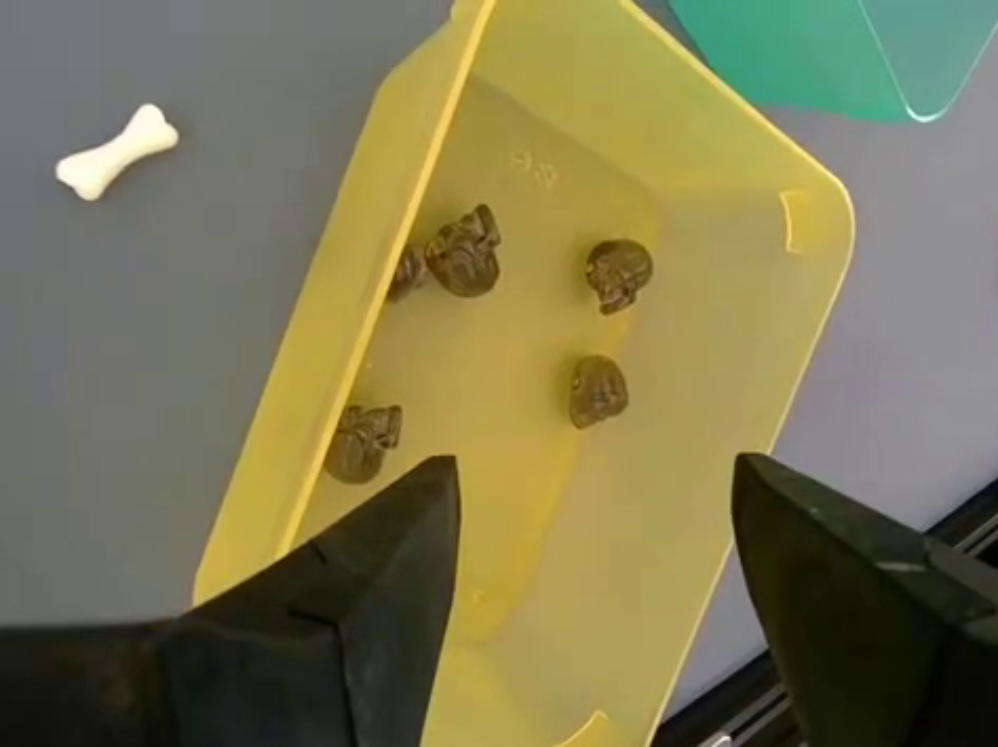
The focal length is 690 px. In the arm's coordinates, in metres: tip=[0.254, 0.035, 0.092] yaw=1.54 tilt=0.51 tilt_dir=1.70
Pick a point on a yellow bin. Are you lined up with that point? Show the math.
Yellow bin: pixel (551, 117)
Where the gripper would land: (401, 356)
Offset right in the picture ≈ 0.049 m
Offset up in the picture ≈ 0.067 m
Picture right, in the arm's axes = (cos(yaw), sin(yaw)) = (cos(1.54), sin(1.54)) = (0.031, 1.000)
Picture up, in the arm's axes = (-sin(yaw), cos(yaw)) = (-1.000, 0.031)
Move = offset right × picture right + offset up × picture up = 0.049 × (0.031, 1.000) + 0.067 × (-1.000, 0.031) = (-0.065, 0.051) m
New position = tip + move = (0.254, 0.035) + (-0.065, 0.051) = (0.189, 0.086) m
Distance to move = √((-0.065)² + 0.051²) = 0.083 m
Lined up (within 0.02 m)? 0.083 ≥ 0.02, so no
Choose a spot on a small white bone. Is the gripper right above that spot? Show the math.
Small white bone: pixel (91, 167)
Where the gripper would land: (401, 356)
Offset right in the picture ≈ -0.069 m
Offset up in the picture ≈ 0.051 m
Picture right, in the arm's axes = (cos(yaw), sin(yaw)) = (cos(1.54), sin(1.54)) = (0.031, 1.000)
Picture up, in the arm's axes = (-sin(yaw), cos(yaw)) = (-1.000, 0.031)
Move = offset right × picture right + offset up × picture up = -0.069 × (0.031, 1.000) + 0.051 × (-1.000, 0.031) = (-0.053, -0.067) m
New position = tip + move = (0.254, 0.035) + (-0.053, -0.067) = (0.201, -0.032) m
Distance to move = √((-0.053)² + (-0.067)²) = 0.085 m
Lined up (within 0.02 m)? 0.085 ≥ 0.02, so no
